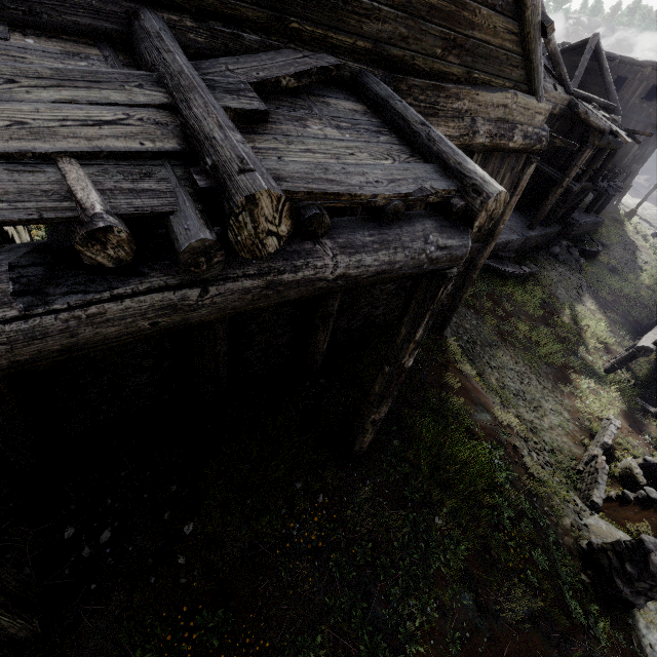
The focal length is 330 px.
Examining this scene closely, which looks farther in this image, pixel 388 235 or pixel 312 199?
pixel 388 235

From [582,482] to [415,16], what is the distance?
38.9ft

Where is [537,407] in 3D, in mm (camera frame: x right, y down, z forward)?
(7437, 2796, 11695)

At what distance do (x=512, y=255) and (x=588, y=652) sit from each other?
52.6 feet

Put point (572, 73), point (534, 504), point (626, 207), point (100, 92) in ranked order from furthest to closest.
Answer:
point (626, 207)
point (572, 73)
point (534, 504)
point (100, 92)

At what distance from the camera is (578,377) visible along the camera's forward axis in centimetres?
1382

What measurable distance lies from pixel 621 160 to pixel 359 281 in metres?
33.9

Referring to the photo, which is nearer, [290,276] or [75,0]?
[290,276]

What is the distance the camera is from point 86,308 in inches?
64.4

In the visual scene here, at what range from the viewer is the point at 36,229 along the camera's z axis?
8555 millimetres

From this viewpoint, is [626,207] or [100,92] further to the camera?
[626,207]

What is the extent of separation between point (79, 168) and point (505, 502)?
7.52m

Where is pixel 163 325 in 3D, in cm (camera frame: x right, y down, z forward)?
(-97, -2, 193)

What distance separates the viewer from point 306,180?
2.25 m

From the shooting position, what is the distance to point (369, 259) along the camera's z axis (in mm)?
2604

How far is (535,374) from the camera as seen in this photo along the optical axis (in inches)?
508

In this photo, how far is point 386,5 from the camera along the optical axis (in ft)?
11.6

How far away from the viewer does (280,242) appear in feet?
6.86

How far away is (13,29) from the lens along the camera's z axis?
7.42 ft

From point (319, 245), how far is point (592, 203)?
1175 inches

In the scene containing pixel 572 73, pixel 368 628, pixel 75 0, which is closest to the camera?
pixel 75 0

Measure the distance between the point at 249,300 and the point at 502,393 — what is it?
11.3 meters

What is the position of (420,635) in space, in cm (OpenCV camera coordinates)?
(124, 415, 444)
